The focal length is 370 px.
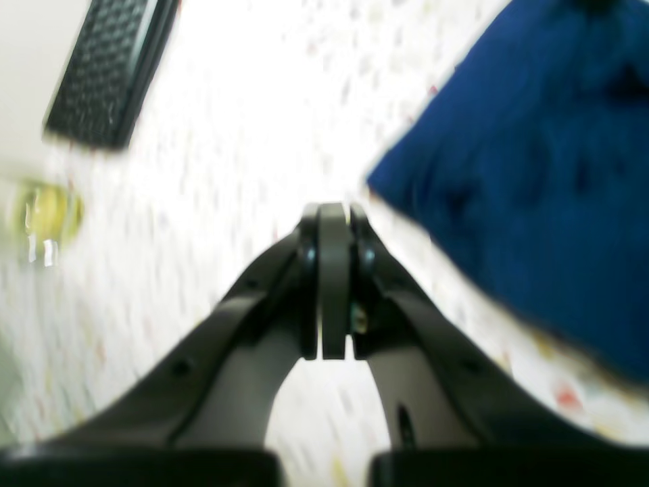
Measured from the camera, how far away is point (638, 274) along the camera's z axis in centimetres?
18.1

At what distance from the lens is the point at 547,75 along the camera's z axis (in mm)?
214

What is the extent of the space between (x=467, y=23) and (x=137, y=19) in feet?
1.177

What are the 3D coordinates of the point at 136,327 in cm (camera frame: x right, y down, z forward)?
(-18.2, 8.2, 35.6)

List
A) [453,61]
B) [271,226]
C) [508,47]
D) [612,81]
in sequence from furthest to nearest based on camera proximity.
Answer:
[271,226] → [453,61] → [508,47] → [612,81]

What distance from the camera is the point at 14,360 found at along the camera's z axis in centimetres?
45.6

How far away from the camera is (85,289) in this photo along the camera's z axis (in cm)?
40.5

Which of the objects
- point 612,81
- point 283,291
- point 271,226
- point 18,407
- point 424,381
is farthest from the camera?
point 18,407

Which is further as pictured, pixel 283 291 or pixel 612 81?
pixel 612 81

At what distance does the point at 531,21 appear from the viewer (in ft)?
0.727

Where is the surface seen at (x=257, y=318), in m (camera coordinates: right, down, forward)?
(-0.014, 0.016, 0.077)

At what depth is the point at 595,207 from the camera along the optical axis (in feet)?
0.641

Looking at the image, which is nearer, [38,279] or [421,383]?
[421,383]

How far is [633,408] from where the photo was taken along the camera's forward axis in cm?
18.1

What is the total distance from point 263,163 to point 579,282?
24.9 cm

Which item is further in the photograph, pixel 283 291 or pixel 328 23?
pixel 328 23

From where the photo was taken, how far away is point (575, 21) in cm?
20.9

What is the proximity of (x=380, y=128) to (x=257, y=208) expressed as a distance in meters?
0.122

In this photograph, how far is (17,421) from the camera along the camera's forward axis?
1.429ft

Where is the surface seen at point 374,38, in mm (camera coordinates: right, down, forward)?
(40, -165, 296)

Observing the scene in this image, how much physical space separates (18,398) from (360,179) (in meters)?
0.489

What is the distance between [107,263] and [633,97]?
0.458m

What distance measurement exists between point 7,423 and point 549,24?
670 millimetres
